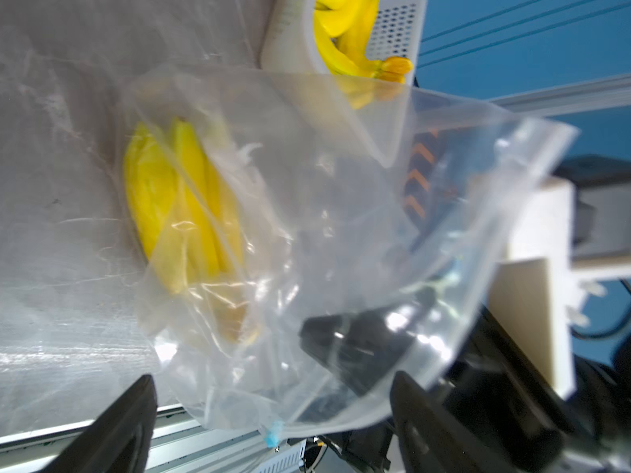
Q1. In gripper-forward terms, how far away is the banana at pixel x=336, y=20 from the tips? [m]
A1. Roughly 0.395 meters.

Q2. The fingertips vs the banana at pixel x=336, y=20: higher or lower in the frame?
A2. Lower.

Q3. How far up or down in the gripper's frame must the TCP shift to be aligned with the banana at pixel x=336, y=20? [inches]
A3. Up 6.6 inches.

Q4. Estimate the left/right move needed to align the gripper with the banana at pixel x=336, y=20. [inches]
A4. Right 3.3 inches.

